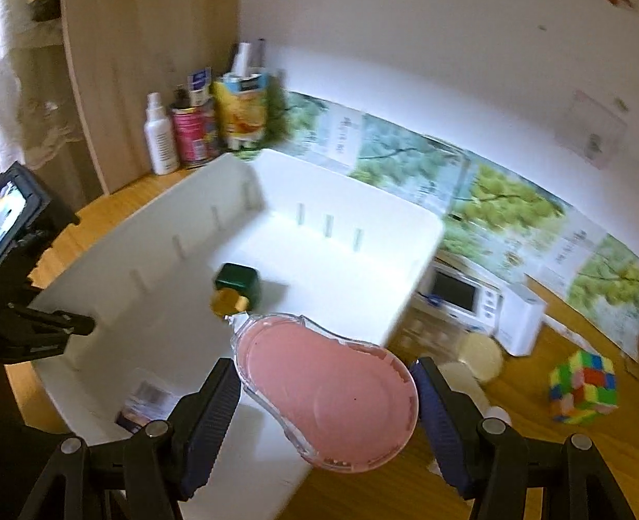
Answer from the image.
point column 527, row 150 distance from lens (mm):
321
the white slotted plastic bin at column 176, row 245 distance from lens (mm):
330
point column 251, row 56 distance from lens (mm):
430
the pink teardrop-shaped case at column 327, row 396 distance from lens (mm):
101
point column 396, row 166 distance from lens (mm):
462
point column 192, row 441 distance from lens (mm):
68
